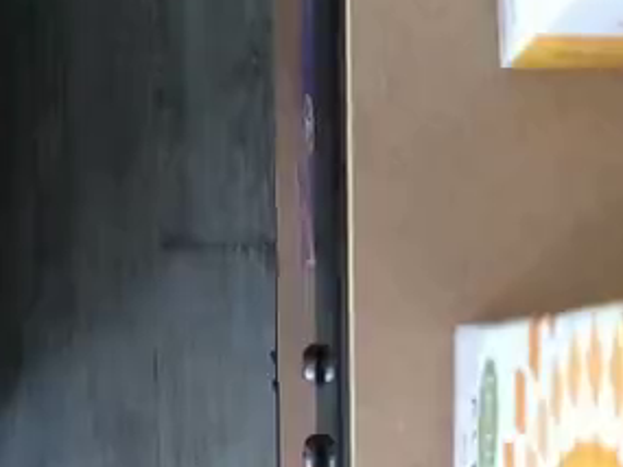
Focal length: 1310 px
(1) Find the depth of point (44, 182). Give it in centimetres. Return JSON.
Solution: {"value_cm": 96.3}
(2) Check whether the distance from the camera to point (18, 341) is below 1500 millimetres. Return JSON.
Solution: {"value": true}
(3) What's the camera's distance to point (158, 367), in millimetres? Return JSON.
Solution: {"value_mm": 954}
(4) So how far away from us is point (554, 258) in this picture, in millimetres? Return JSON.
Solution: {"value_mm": 249}
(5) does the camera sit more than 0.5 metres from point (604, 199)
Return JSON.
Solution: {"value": false}
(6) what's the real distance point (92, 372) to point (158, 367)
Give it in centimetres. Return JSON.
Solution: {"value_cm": 4.6}
